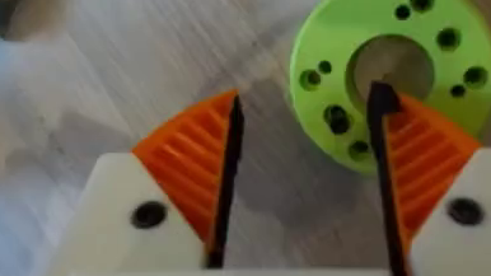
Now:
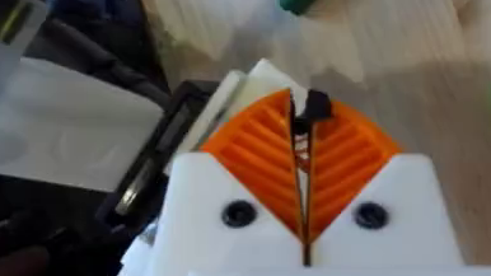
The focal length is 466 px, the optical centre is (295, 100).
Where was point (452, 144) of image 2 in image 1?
[276, 184]
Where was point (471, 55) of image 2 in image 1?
[261, 28]
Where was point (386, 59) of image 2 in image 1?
[138, 73]
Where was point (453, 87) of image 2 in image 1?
[250, 89]
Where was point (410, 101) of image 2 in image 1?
hidden
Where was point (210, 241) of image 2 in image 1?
on the gripper
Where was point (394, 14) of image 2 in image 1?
out of view
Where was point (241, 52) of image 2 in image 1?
out of view
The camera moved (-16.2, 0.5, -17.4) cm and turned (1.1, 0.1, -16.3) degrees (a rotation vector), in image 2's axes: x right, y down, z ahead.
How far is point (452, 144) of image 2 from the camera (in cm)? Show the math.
Same point in image 1: (276, 184)
Lens distortion: small
Corrected for the turn = (276, 184) rotated by (-1.1, -0.1, 16.3) degrees = (251, 184)
Parallax in x = 251 - 452 = -201 px
Pixels from centre = 251 - 295 = -44 px
Depth = (focal length * move right - pixels from centre * move ahead) / parallax = (466 * (-16.2) - (-44) * (-17.4)) / (-201) = (-7549.2 - 765.6) / (-201) = -8314.8 / (-201) = 41.4 cm
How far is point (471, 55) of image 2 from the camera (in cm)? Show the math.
Same point in image 1: (261, 28)
Lens distortion: small
Corrected for the turn = (261, 28) rotated by (-1.1, -0.1, 16.3) degrees = (281, 30)
Parallax in x = 281 - 471 = -190 px
Pixels from centre = 281 - 295 = -14 px
Depth = (focal length * move right - pixels from centre * move ahead) / parallax = (466 * (-16.2) - (-14) * (-17.4)) / (-190) = (-7549.2 - 243.6) / (-190) = -7792.8 / (-190) = 41.0 cm
